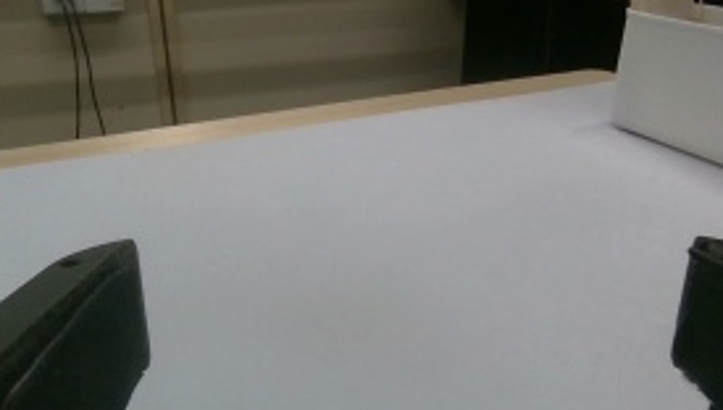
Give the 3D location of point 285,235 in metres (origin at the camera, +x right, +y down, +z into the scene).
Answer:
(-0.042, 0.017, 0.312)

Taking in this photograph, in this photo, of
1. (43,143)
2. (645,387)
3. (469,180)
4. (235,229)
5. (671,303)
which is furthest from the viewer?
(43,143)

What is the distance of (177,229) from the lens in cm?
31.1

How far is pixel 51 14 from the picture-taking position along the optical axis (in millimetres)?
1228

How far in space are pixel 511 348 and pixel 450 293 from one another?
0.139 feet

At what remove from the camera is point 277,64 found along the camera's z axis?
1.608m

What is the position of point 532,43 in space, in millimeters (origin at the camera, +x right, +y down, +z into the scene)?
(440, -416, 1493)

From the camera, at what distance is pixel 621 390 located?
0.722 ft

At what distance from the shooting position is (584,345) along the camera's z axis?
243mm

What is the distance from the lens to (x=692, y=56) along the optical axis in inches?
16.38

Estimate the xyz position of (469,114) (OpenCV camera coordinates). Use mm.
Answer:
(93, -78, 500)

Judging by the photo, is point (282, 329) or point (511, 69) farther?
point (511, 69)

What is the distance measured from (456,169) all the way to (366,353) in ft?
0.650

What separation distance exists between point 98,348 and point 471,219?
0.923 ft

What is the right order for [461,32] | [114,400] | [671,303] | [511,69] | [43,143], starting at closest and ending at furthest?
[114,400] < [671,303] < [43,143] < [511,69] < [461,32]

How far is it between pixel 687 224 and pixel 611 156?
10.2 centimetres

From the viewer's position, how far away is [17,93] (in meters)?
1.267

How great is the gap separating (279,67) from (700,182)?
1.355 meters

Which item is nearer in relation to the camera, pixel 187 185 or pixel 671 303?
pixel 671 303

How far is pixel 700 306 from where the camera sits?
0.088 meters

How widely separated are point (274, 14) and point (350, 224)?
1339 millimetres

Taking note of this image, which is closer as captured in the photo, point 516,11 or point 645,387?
point 645,387

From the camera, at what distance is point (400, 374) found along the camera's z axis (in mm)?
223
